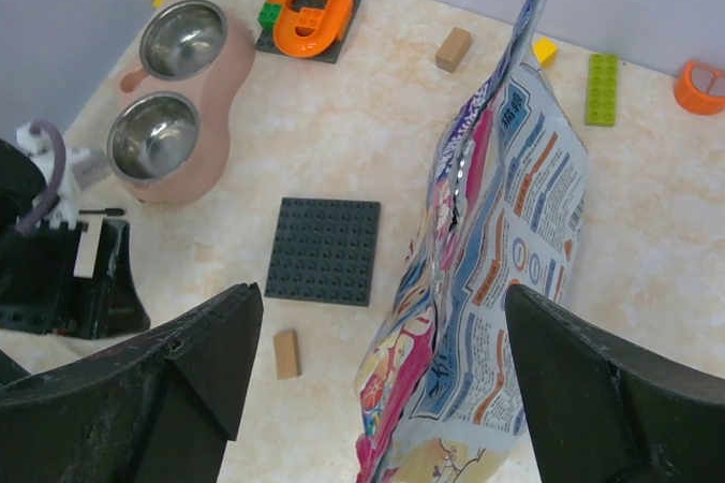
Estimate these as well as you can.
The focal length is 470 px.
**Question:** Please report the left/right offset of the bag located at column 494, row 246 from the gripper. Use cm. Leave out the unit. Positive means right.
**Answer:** +7.0

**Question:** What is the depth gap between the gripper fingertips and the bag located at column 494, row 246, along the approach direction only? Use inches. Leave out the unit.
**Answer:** 4.0

